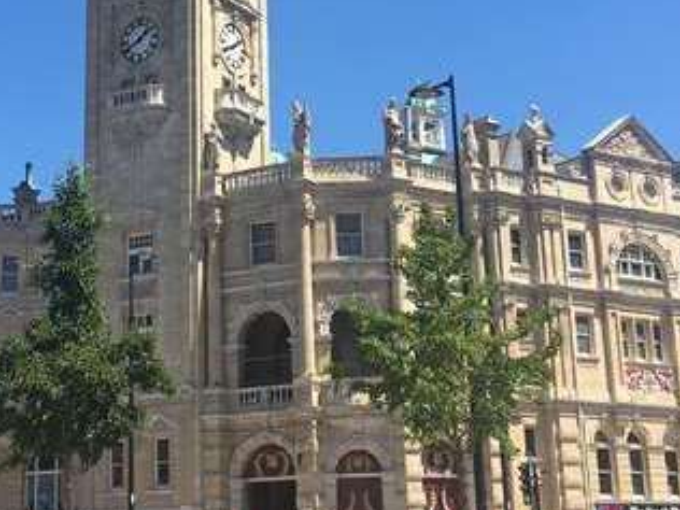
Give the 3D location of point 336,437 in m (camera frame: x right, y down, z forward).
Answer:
(-0.16, 6.80, 46.50)

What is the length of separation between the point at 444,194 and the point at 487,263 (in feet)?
11.4

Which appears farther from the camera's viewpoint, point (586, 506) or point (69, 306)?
point (586, 506)

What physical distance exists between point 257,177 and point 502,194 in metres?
10.1

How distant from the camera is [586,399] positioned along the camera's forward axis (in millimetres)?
50683

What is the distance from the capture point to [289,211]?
48779 millimetres

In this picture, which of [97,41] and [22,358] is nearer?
[22,358]

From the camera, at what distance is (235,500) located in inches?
1883

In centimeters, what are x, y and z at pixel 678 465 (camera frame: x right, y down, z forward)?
(1397, 868, 5282)

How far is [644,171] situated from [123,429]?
29.1 meters

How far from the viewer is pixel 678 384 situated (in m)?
53.8

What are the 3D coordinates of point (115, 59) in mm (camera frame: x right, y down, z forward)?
(-9890, -8614, 53294)

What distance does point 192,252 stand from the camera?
49.5 meters

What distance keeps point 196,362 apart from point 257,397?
2.82 metres

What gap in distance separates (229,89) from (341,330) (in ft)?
39.4

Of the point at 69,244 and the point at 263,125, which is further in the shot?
the point at 263,125

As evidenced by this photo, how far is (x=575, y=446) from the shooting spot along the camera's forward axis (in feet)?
163

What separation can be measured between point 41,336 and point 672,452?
28647mm

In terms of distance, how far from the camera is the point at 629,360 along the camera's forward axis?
173 ft

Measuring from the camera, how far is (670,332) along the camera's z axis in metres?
54.3

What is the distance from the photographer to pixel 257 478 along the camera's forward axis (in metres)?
47.9
